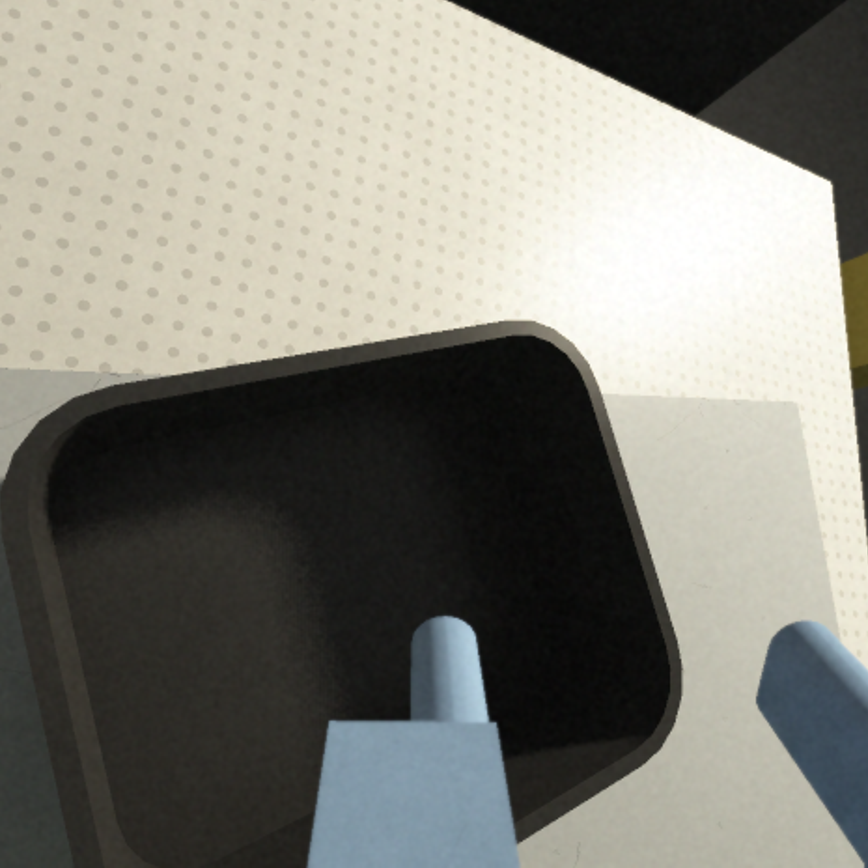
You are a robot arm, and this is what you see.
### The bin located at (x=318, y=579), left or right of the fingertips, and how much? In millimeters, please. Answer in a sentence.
To line the gripper up with the bin located at (x=318, y=579), it needs to move 78 mm left.

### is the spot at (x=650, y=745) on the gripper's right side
Yes.

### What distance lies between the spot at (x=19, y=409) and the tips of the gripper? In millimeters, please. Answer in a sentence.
Measured from the fingertips, the spot at (x=19, y=409) is 234 mm away.

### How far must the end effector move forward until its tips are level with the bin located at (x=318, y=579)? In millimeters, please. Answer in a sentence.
Along the tool axis, the bin located at (x=318, y=579) sits beyond the tool tip by 144 mm.

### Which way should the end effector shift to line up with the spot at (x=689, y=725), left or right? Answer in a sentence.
To reach the spot at (x=689, y=725), the hand has to go right.

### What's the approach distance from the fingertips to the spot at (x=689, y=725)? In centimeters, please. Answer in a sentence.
Counting only the direction the gripper points, the spot at (x=689, y=725) is ahead of the jaw tips by 17.8 cm.

